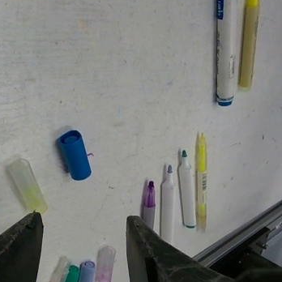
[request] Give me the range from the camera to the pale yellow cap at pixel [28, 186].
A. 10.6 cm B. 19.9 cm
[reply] B
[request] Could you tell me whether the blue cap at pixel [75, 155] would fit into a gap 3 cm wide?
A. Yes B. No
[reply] A
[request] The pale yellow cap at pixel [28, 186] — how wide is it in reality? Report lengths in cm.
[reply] 1.3 cm
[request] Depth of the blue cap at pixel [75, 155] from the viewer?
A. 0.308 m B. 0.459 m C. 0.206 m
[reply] C
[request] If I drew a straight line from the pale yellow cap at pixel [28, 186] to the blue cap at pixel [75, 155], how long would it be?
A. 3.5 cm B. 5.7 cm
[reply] A
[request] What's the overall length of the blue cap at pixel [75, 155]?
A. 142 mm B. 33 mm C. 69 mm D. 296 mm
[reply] B
